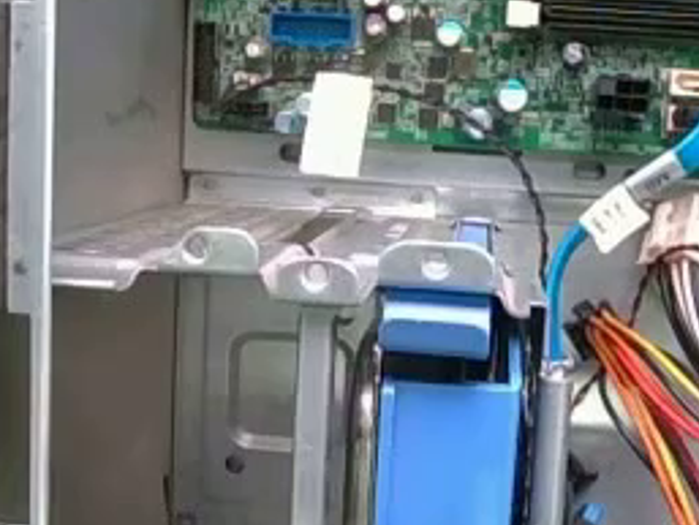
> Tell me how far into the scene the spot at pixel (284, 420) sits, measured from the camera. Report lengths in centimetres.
32.6 centimetres
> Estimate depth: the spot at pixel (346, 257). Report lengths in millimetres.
166 millimetres
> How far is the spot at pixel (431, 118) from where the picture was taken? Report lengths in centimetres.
29.4 centimetres
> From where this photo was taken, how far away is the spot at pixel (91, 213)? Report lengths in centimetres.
24.8 centimetres
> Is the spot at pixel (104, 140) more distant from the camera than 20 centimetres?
yes
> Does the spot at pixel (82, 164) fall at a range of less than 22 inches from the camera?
yes
